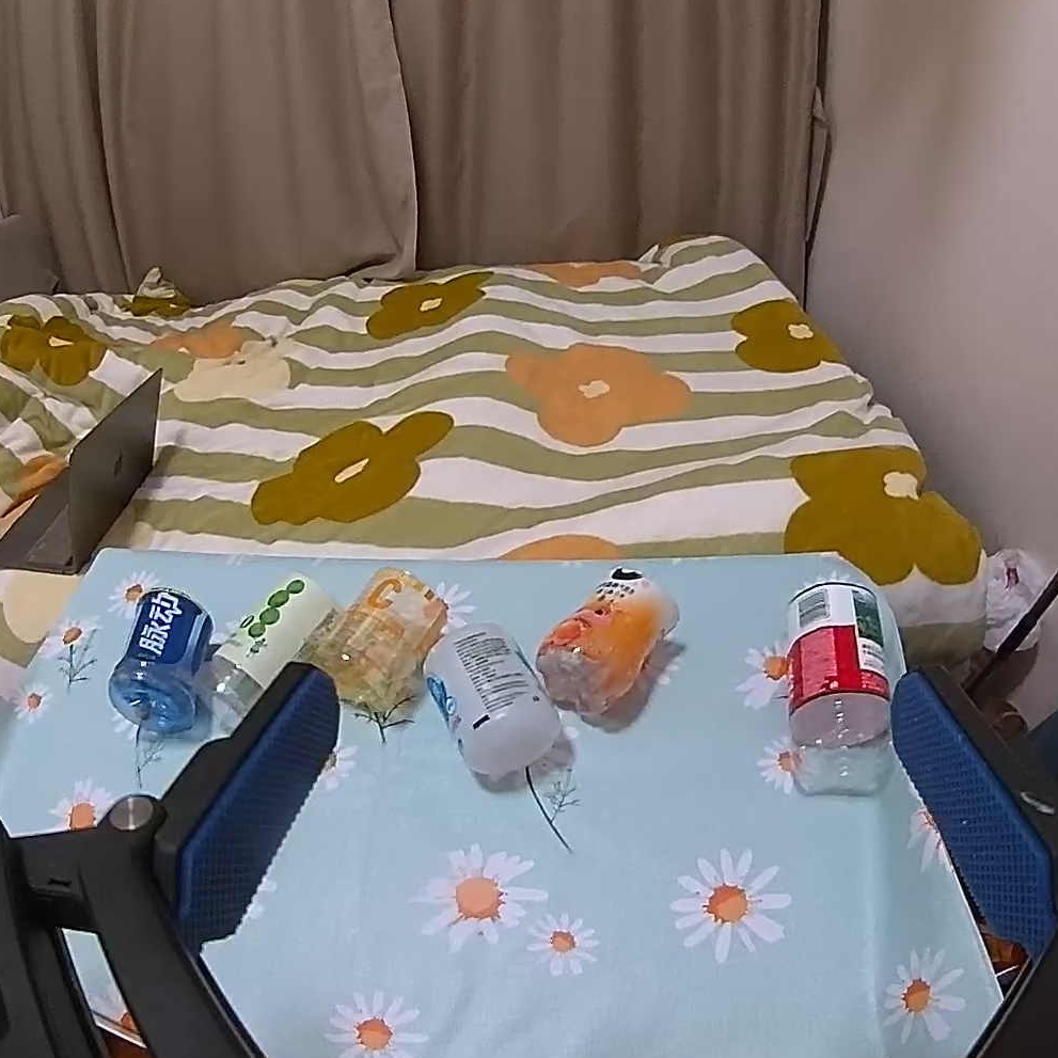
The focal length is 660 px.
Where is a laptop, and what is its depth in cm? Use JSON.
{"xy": [87, 494], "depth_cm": 69.9}
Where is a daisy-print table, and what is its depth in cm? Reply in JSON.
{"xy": [569, 1015], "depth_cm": 25.1}
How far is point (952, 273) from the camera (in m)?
0.97
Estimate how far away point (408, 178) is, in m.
1.30
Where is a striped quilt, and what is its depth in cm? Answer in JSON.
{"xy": [502, 410], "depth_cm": 95.4}
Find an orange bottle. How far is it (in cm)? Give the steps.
Position in the image: (608, 647)
Opposite edges: (574, 611), (641, 678)
Size in pixels = sqrt((641 - 574)^2 + (678 - 611)^2) = 95 px
Actual size ≈ 5.8 cm
Depth = focal length * actual size / size in pixels = 660 * 5.8 / 95 = 40.3 cm
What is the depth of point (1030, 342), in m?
0.80
